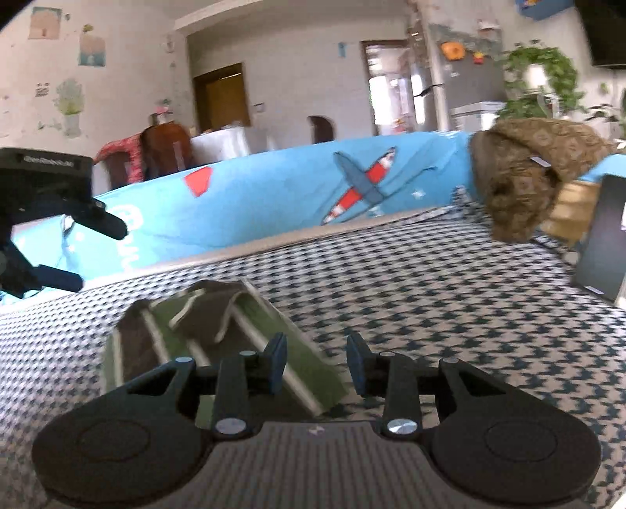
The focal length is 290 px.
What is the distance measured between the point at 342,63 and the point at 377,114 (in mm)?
906

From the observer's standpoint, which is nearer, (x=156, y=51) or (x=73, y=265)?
(x=73, y=265)

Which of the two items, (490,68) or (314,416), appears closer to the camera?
(314,416)

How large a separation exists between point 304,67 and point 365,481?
4421mm

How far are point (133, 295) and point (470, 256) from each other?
0.512 meters

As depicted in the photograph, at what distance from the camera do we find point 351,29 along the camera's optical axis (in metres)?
3.039

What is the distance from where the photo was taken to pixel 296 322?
30.2 cm

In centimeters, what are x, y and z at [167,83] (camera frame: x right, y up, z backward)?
(-156.7, 199.4, -231.9)

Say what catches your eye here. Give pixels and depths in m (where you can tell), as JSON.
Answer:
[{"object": "dark tablet-like panel", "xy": [603, 239]}, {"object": "blue cartoon-print blanket", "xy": [294, 203], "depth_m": 0.525}, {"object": "houndstooth cover", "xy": [430, 305], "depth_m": 0.280}]

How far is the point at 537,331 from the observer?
205 millimetres

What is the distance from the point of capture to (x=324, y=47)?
10.509 feet

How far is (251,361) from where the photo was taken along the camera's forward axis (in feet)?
0.305

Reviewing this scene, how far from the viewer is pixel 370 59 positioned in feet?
11.184

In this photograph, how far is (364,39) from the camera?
3.099m

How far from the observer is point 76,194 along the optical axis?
0.131 m

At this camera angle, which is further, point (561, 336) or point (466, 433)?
point (561, 336)

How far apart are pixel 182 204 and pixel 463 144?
58.7cm

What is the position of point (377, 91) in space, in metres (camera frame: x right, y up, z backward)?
(0.920, 2.677, -3.675)
